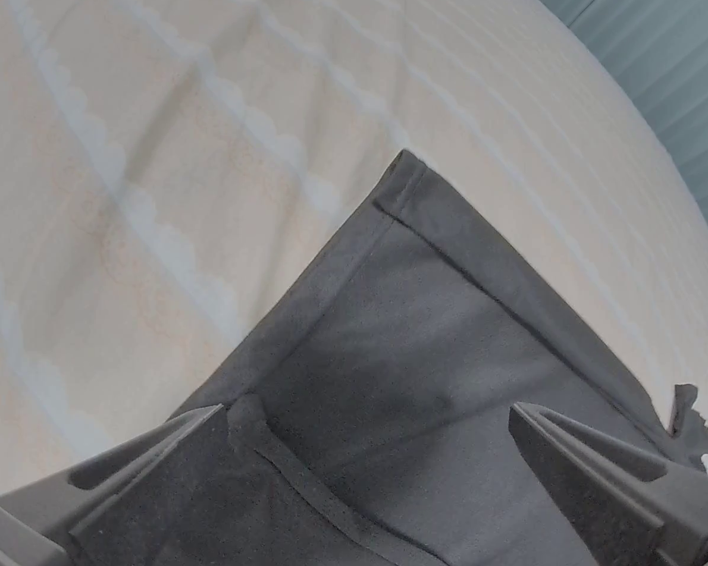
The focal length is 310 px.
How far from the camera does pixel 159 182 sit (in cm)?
12.8

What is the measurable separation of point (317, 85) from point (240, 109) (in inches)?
2.23

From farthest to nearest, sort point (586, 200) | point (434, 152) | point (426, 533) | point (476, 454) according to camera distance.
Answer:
point (586, 200), point (434, 152), point (476, 454), point (426, 533)

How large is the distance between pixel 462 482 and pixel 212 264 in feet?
0.519

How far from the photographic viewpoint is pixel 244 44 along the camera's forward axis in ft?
0.558

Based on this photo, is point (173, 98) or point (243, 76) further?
point (243, 76)

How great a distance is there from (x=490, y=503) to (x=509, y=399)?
2.32 inches

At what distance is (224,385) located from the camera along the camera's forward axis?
0.114m

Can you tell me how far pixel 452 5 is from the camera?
12.86 inches

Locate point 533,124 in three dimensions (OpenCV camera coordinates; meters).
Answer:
(0.195, -0.171, 0.277)

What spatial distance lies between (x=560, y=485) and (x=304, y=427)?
0.299 ft

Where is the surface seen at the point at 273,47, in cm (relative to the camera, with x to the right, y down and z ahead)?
(-5.8, -16.3, 17.8)

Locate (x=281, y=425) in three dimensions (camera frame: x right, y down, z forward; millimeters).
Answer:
(-29, 56, 114)

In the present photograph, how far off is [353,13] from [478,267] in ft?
0.857

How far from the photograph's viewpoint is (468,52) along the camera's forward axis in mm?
279

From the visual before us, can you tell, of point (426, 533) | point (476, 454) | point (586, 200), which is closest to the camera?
point (426, 533)

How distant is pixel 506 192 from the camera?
0.714 ft

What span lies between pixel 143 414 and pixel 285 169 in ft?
0.430

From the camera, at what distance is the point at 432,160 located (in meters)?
0.197

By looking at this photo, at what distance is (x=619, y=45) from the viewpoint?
0.761 metres

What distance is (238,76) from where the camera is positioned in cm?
16.1

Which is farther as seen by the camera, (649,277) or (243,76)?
(649,277)

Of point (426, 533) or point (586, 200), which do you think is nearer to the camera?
point (426, 533)
